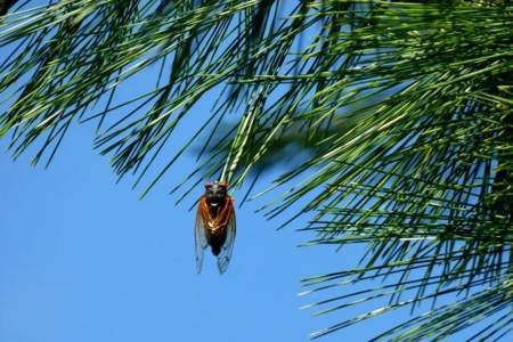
From where the picture was taken, the insect hanging from needle is about 62.7 centimetres away.
Taking depth into account, pixel (60, 108) and pixel (99, 83) are 2.1 centimetres apart.
The camera sees pixel (304, 147) at a depth of 68.3 centimetres.
The camera is separated from pixel (99, 83) by 67.1 centimetres.
The z-distance from the camera to pixel (60, 108) is 66.2 centimetres.
A string stretched from pixel (304, 147) to the insect hanging from needle at (216, 225) would measure 7.6 centimetres.
Pixel (176, 25) has a depth from the camera of 66.2 centimetres.
